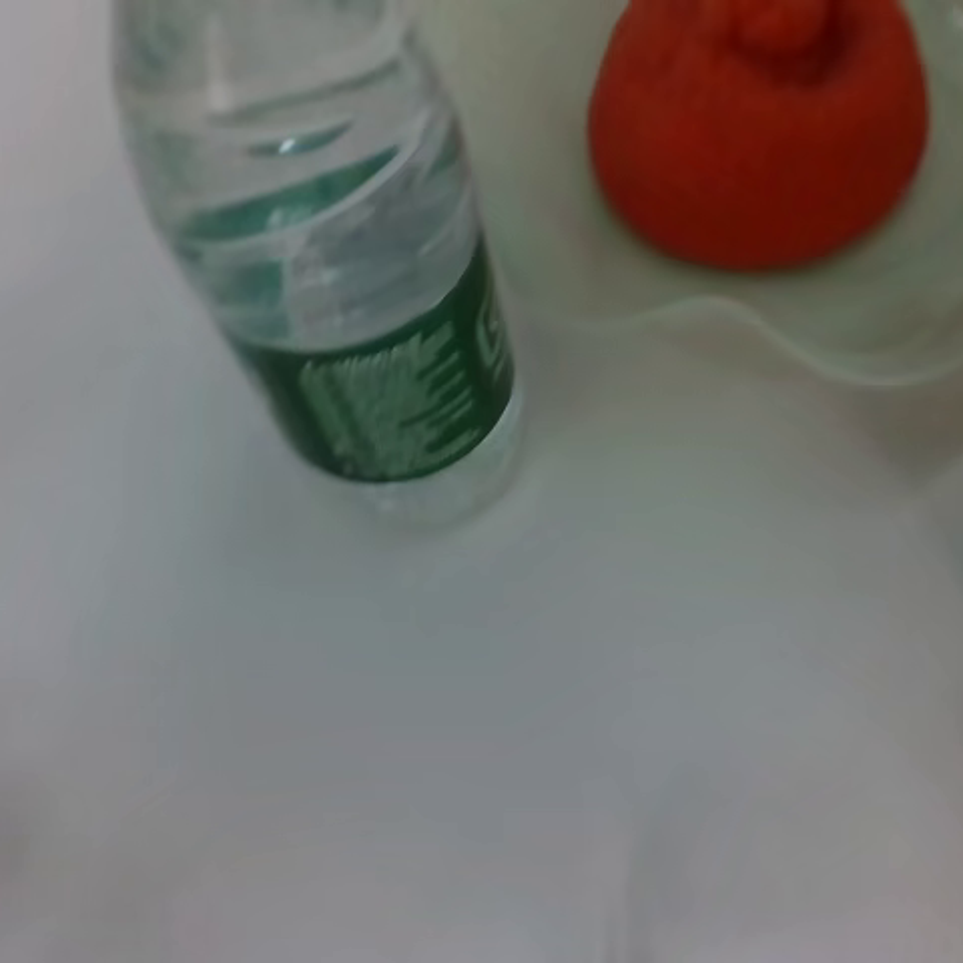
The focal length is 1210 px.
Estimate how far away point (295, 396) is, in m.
0.250
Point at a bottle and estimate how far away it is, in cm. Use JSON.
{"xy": [376, 324], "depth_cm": 23.3}
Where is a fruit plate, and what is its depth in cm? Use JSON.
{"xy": [867, 352], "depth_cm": 31.0}
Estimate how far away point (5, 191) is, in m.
0.380
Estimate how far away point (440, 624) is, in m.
0.289
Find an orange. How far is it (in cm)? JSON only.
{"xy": [753, 131], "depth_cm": 28.9}
